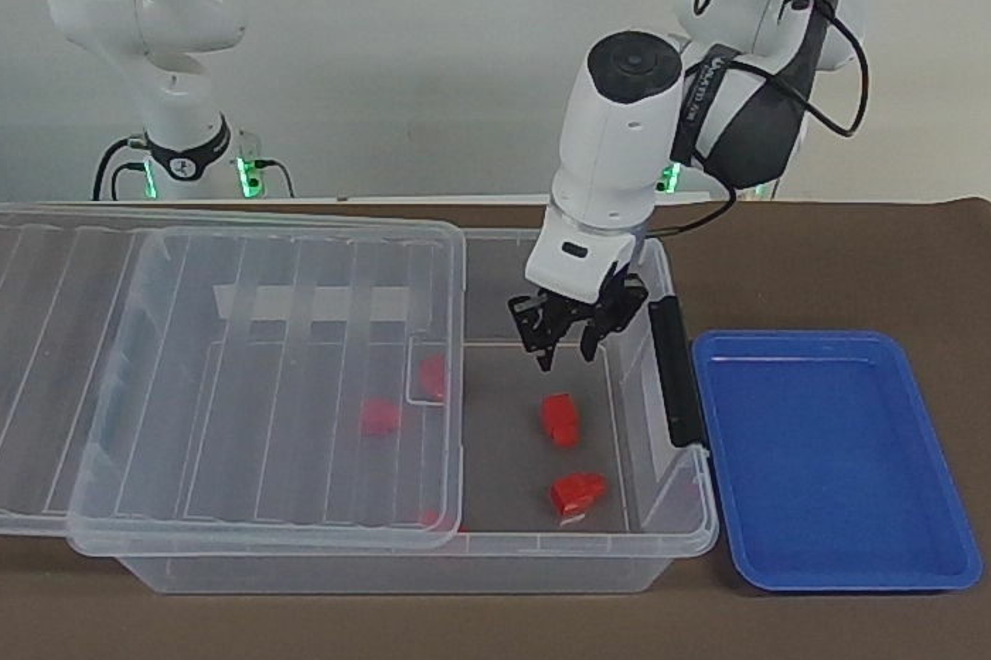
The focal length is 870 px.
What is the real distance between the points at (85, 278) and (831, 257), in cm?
95.2
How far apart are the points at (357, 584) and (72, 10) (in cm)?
79.1
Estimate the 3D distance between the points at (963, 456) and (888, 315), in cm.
21.3
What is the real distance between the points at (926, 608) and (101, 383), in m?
0.87
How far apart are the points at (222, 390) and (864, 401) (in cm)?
75.1
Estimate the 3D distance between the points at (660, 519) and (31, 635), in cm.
66.7
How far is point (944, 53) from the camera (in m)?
1.81
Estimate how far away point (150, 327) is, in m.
0.89
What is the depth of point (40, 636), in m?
0.88
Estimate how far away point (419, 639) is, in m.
0.88
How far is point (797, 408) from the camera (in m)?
1.05
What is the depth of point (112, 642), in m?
0.88
